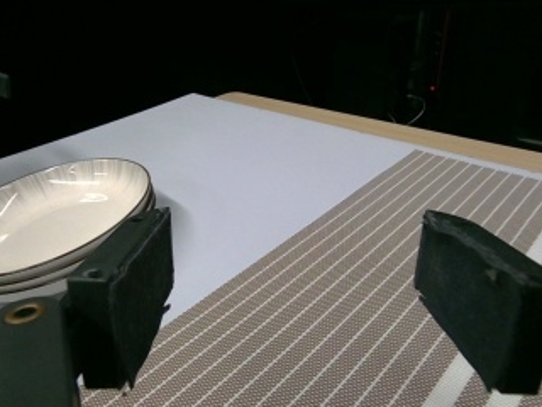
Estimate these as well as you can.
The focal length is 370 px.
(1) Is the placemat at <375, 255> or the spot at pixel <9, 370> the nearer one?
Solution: The placemat at <375, 255> and the spot at pixel <9, 370> differ in depth, and the closer of them is the spot at pixel <9, 370>.
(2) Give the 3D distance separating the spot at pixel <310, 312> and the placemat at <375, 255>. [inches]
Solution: Straight-line distance, the spot at pixel <310, 312> to the placemat at <375, 255>: 3.0 inches.
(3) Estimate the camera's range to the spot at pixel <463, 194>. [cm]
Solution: Seen from the camera, the spot at pixel <463, 194> lies at a depth of 35.4 centimetres.
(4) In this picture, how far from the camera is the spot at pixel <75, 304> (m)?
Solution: Relative to the camera, the spot at pixel <75, 304> sits at a depth of 0.062 metres.
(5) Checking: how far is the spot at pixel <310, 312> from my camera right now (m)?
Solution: The camera is separated from the spot at pixel <310, 312> by 0.251 metres.
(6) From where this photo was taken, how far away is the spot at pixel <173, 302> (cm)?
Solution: The spot at pixel <173, 302> has a depth from the camera of 27.0 centimetres.
